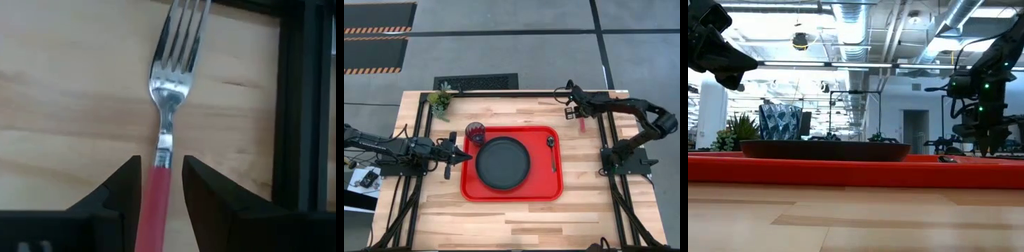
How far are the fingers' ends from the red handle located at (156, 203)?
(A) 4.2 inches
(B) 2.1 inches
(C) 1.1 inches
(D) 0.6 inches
(C)
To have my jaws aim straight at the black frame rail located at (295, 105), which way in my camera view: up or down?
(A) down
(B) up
(B)
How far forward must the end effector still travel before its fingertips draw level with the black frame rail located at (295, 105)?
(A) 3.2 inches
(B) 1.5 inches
(B)
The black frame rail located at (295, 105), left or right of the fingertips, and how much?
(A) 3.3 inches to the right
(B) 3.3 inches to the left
(A)
